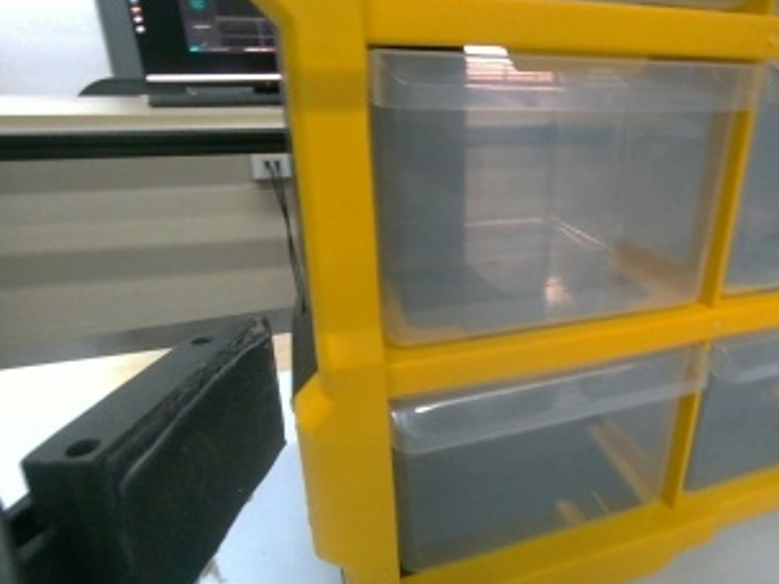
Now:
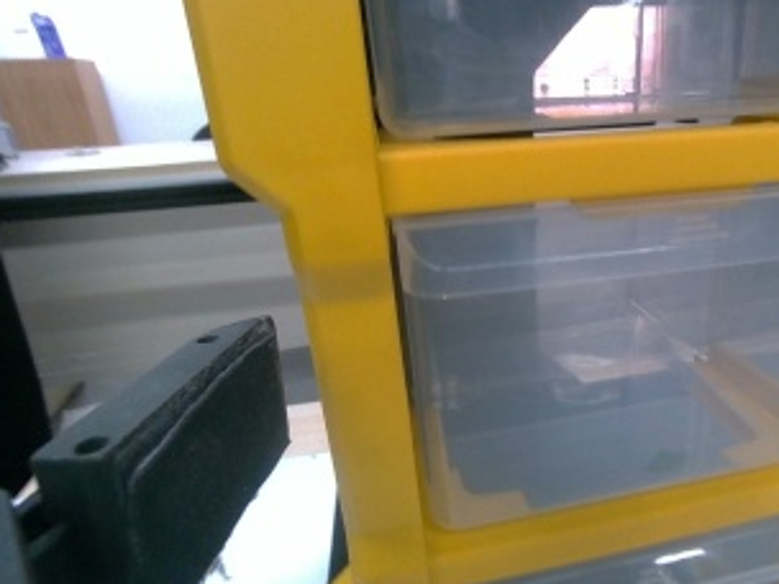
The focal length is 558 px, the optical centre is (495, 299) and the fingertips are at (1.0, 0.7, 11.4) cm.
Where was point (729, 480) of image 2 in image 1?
[624, 319]
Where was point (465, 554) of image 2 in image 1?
[415, 362]
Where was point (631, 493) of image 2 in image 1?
[550, 324]
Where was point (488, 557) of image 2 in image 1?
[434, 367]
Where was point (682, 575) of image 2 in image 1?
[591, 393]
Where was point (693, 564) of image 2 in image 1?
[599, 386]
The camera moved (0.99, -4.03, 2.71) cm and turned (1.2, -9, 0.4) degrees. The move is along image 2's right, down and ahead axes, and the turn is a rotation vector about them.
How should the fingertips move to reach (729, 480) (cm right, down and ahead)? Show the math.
Match in image 1: (624, 319)
Lens distortion: small
With the camera's turn undone = (624, 319) rotated by (-1.2, 9, -0.4) degrees = (721, 331)
Parallax in y = 331 - 480 = -149 px
Pixels from centre = 331 - 299 = 32 px
Depth = (focal length * move down - pixels from centre * move ahead) / parallax = (558 * (-4.03) - 32 * 2.71) / (-149) = (-2248.74 - 86.72) / (-149) = -2335.46 / (-149) = 15.7 cm
Right of the camera = (x - centre x) * depth / focal length = (729 - 495) * 15.7 / 558 = 6.6 cm
Down from the camera = (y - centre y) * depth / focal length = (480 - 299) * 15.7 / 558 = 5.1 cm
From the fingertips = (right, down, depth) - fingertips = (6.6, 5.1, 15.7) - (1.0, 0.7, 11.4) = (5.6, 4.4, 4.3) cm
Would the fingertips close on that exact spot? no
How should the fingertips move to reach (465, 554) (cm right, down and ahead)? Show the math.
Match in image 1: (415, 362)
Lens distortion: small
With the camera's turn undone = (415, 362) rotated by (-1.2, 9, -0.4) degrees = (504, 373)
Parallax in y = 373 - 554 = -181 px
Pixels from centre = 373 - 299 = 74 px
Depth = (focal length * move down - pixels from centre * move ahead) / parallax = (558 * (-4.03) - 74 * 2.71) / (-181) = (-2248.74 - 200.54) / (-181) = -2449.28 / (-181) = 13.5 cm
Right of the camera = (x - centre x) * depth / focal length = (465 - 495) * 13.5 / 558 = -0.7 cm
Down from the camera = (y - centre y) * depth / focal length = (554 - 299) * 13.5 / 558 = 6.2 cm
From the fingertips = (right, down, depth) - fingertips = (-0.7, 6.2, 13.5) - (1.0, 0.7, 11.4) = (-1.7, 5.5, 2.1) cm
Would the fingertips close on that exact spot? no
